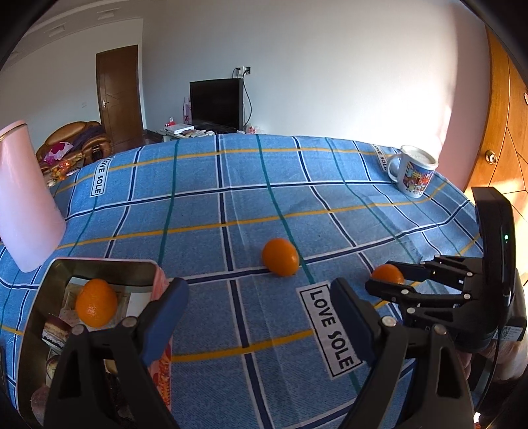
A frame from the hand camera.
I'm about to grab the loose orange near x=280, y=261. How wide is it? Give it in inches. 1.7
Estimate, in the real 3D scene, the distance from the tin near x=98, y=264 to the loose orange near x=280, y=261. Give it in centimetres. 17.8
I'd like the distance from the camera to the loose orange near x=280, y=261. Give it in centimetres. 19.1
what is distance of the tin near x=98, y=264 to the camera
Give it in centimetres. 14.5
